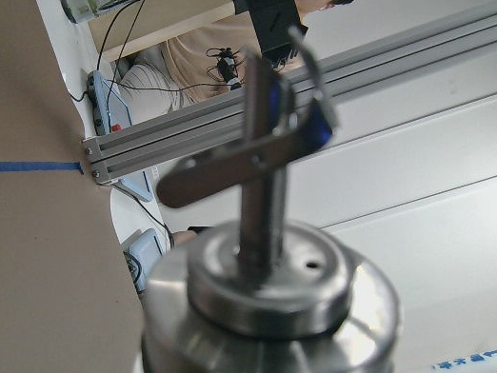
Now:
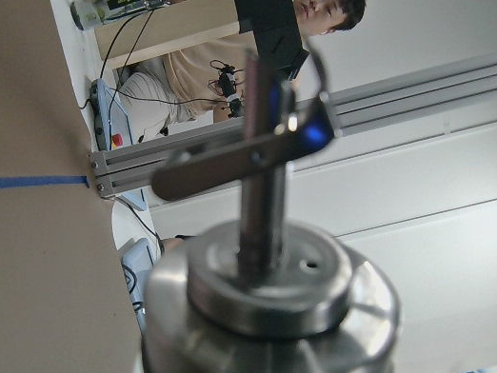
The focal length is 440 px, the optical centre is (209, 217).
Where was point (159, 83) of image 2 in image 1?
[159, 73]
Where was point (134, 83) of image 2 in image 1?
[134, 75]
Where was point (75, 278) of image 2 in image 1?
[71, 265]
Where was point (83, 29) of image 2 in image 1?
[75, 21]
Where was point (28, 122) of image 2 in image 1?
[11, 107]
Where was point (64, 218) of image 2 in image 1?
[56, 204]
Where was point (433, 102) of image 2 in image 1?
[435, 60]
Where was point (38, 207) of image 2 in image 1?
[26, 193]
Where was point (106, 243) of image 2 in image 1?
[105, 230]
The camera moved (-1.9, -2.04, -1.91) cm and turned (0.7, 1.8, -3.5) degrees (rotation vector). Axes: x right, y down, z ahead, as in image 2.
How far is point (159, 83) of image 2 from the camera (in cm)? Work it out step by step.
Match in image 1: (159, 73)
Lens distortion: small
With the camera's turn undone = (159, 73) rotated by (-0.7, -1.8, 3.5) degrees = (154, 75)
Shift in y = 75 - 83 = -8 px, too small to triangulate
Estimated depth ≈ 161.8 cm
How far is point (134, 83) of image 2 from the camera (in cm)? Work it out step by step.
Match in image 1: (134, 75)
Lens distortion: small
With the camera's turn undone = (134, 75) rotated by (-0.7, -1.8, 3.5) degrees = (129, 75)
Shift in y = 75 - 83 = -8 px, too small to triangulate
Estimated depth ≈ 155.9 cm
